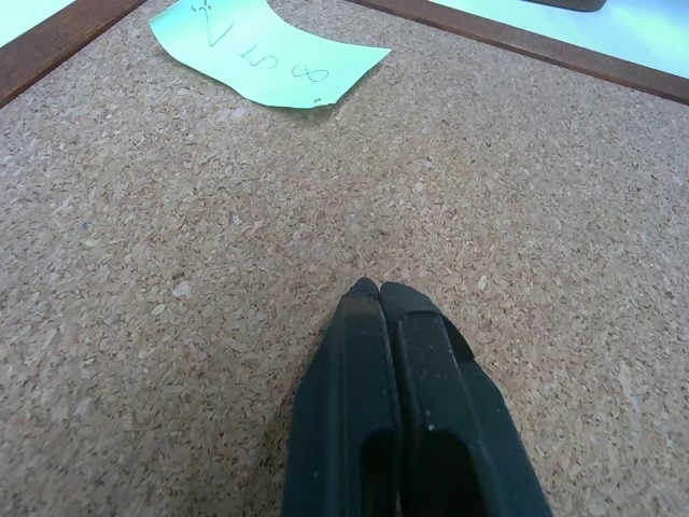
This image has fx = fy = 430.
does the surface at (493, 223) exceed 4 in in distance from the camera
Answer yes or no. Yes
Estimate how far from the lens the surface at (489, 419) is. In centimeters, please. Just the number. 6.1
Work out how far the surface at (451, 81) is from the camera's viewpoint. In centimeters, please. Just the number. 16.5
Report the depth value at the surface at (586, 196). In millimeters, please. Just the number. 139
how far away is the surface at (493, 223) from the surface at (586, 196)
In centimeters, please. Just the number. 3.9
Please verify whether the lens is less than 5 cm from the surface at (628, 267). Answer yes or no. No
